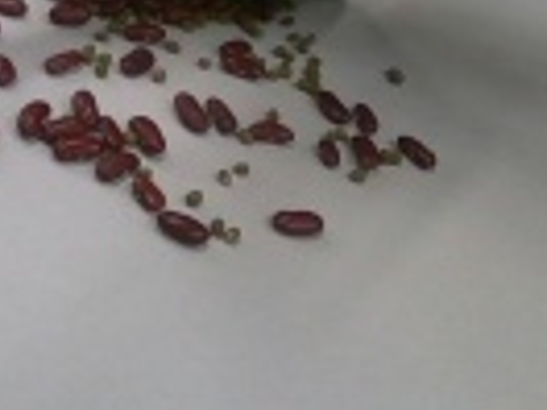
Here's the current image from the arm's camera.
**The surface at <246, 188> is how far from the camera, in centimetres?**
28.4 cm

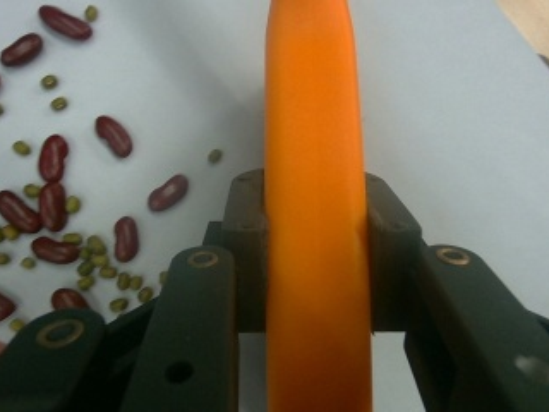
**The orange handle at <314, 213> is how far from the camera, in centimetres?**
6.7 cm

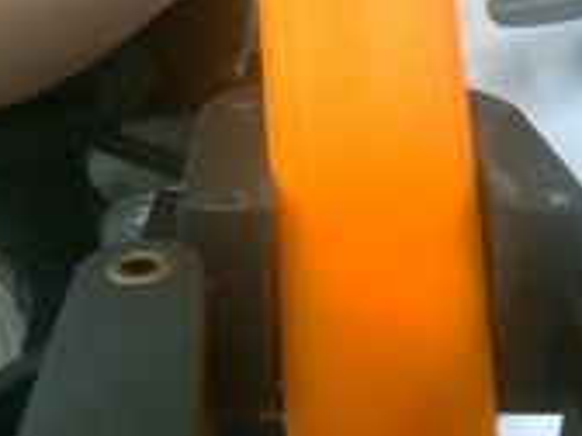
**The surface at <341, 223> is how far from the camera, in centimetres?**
8.2 cm

